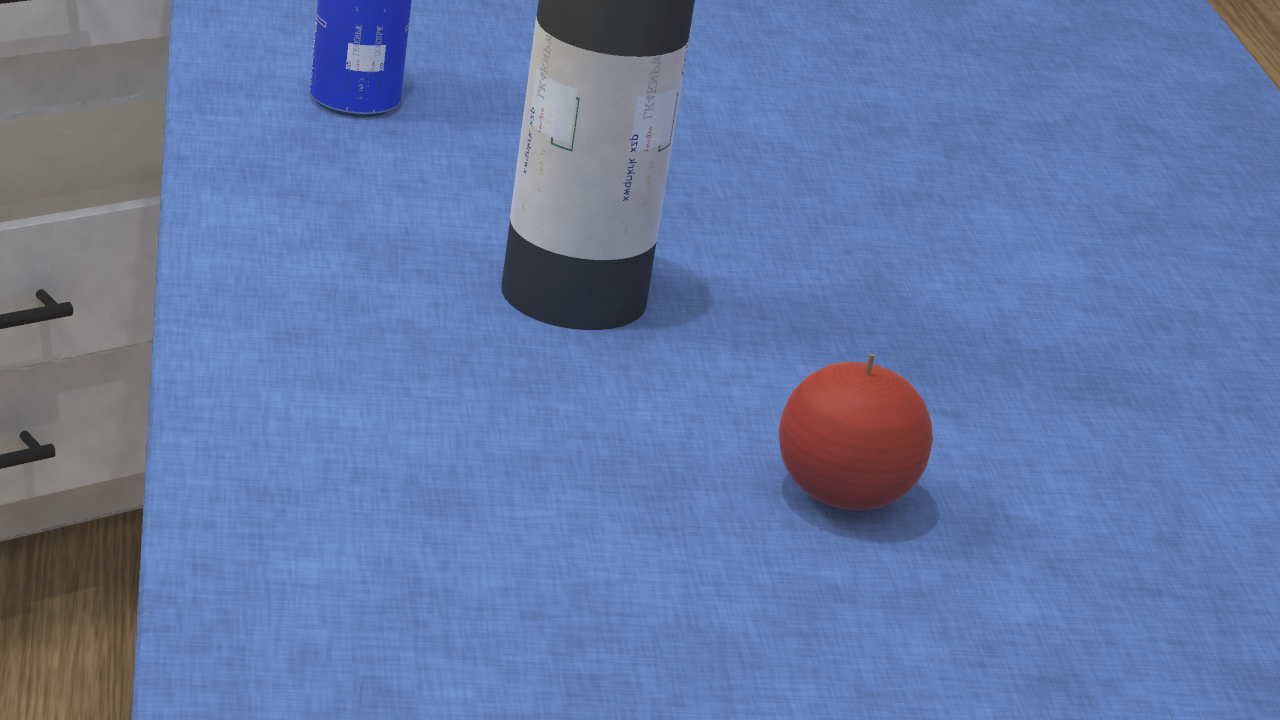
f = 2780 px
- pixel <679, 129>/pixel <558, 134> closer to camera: pixel <558, 134>
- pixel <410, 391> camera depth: 4.4 ft
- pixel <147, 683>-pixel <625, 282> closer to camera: pixel <147, 683>
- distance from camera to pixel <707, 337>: 4.7 ft
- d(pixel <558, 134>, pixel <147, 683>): 1.3 ft
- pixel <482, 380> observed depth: 4.4 ft
